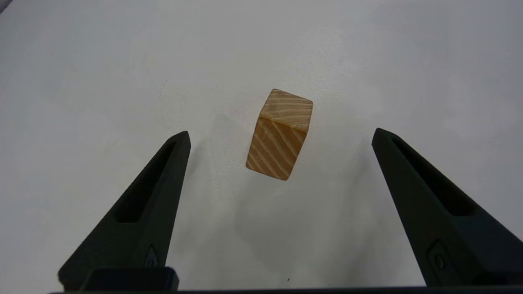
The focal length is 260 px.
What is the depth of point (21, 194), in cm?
14.7
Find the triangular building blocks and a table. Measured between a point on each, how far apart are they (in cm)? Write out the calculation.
Triangular building blocks: at (279, 134), depth ≈ 13.1 cm
Table: at (81, 82), depth ≈ 15.6 cm
Offset across the image ≈ 12.2 cm
Depth offset = 15.6 − 13.1 = 2.5 cm
Total distance = √(offset across the image² + depth offset²) = √(12.2² + 2.5²) = 12.5 cm
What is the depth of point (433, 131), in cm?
15.3
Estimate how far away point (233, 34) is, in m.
0.16
